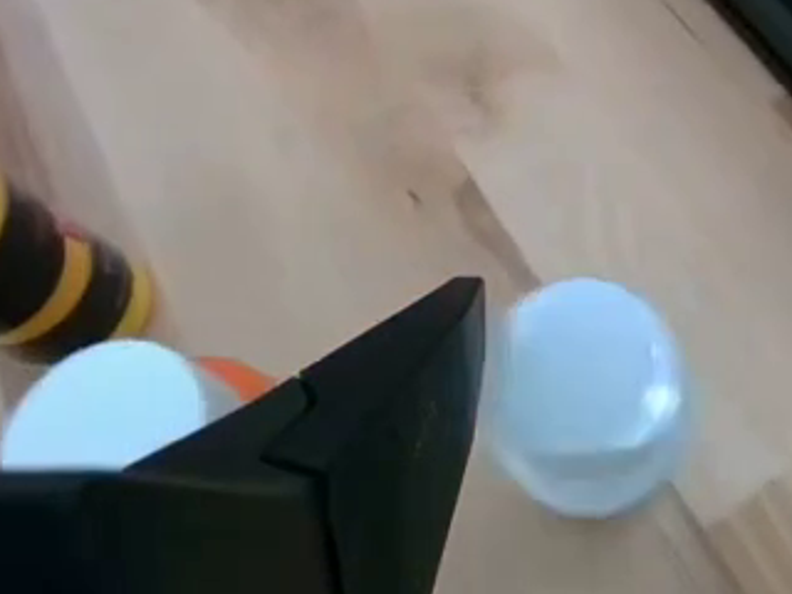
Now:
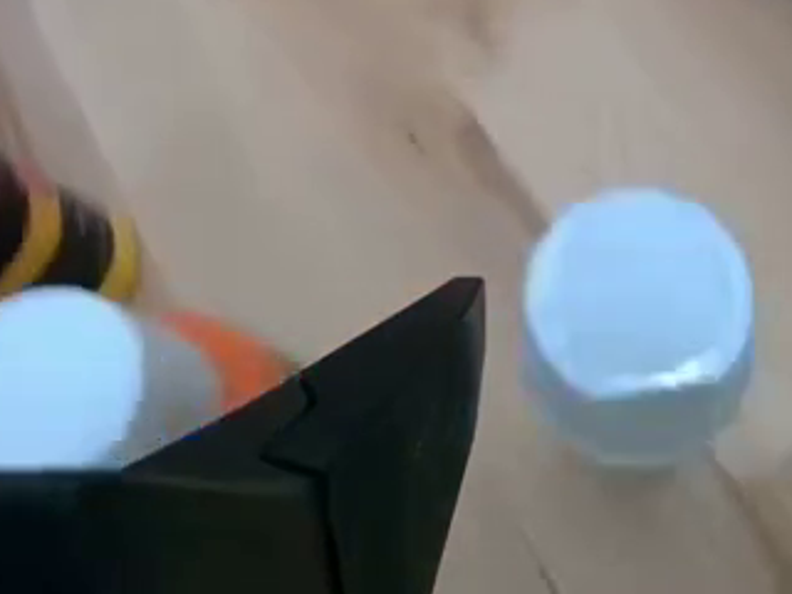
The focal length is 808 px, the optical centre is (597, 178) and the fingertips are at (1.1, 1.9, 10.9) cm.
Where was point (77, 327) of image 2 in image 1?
[142, 373]
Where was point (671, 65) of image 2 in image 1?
[654, 137]
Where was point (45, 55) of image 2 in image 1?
[73, 102]
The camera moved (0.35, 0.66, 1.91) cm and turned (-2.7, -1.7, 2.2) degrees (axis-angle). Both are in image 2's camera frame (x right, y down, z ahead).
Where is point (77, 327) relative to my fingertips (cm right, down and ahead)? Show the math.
In image 1: (142, 373)
Lens distortion: small
Without the rotation = (142, 373) rotated by (2.7, 1.7, -2.2) degrees = (184, 347)
Parallax in x = 184 - 77 = 107 px
Pixels from centre = 184 - 597 = -413 px
Depth = (focal length * move right - pixels from centre * move ahead) / parallax = (808 * 0.35 - (-413) * 1.91) / 107 = (282.8 - (-788.83)) / 107 = 1071.63 / 107 = 10.0 cm
Right of the camera = (x - centre x) * depth / focal length = (77 - 597) * 10.0 / 808 = -6.4 cm
Down from the camera = (y - centre y) * depth / focal length = (327 - 178) * 10.0 / 808 = 1.8 cm
Offset = (right, down, depth) - fingertips = (-6.4, 1.8, 10.0) - (1.1, 1.9, 10.9) = (-7.5, -0.1, -0.9) cm
Between the fingers? no
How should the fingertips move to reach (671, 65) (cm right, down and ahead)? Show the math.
In image 1: (654, 137)
Lens distortion: small
Without the rotation = (654, 137) rotated by (2.7, 1.7, -2.2) degrees = (676, 96)
Parallax in y = 96 - 65 = 31 px
Pixels from centre = 96 - 178 = -82 px
Depth = (focal length * move down - pixels from centre * move ahead) / parallax = (808 * 0.66 - (-82) * 1.91) / 31 = (533.28 - (-156.62)) / 31 = 689.9 / 31 = 22.3 cm
Right of the camera = (x - centre x) * depth / focal length = (671 - 597) * 22.3 / 808 = 2.0 cm
Down from the camera = (y - centre y) * depth / focal length = (65 - 178) * 22.3 / 808 = -3.1 cm
Offset = (right, down, depth) - fingertips = (2.0, -3.1, 22.3) - (1.1, 1.9, 10.9) = (0.9, -5.0, 11.4) cm
Between the fingers? no
